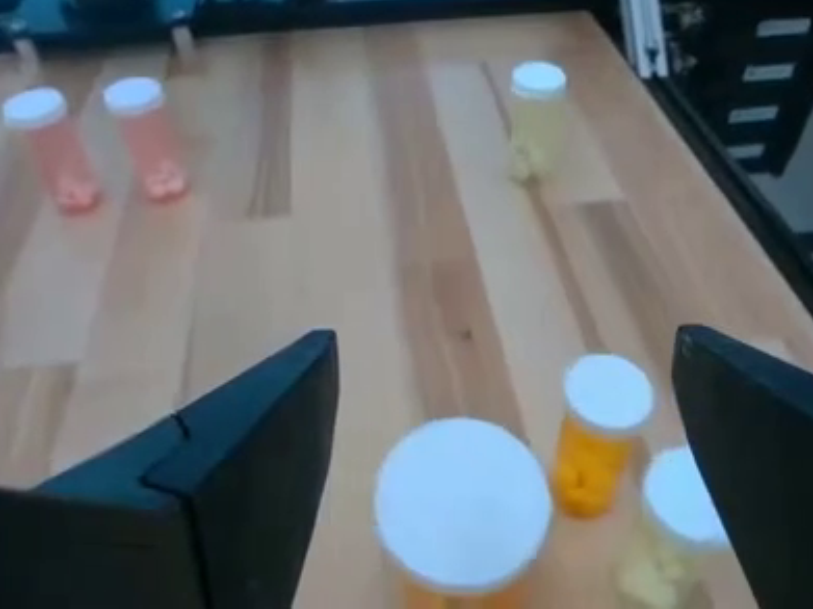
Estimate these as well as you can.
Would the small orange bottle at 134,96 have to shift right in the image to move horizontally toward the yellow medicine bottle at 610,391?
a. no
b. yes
b
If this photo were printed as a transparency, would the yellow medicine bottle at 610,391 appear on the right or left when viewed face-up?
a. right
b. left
a
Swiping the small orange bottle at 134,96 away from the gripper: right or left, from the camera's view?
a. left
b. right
a
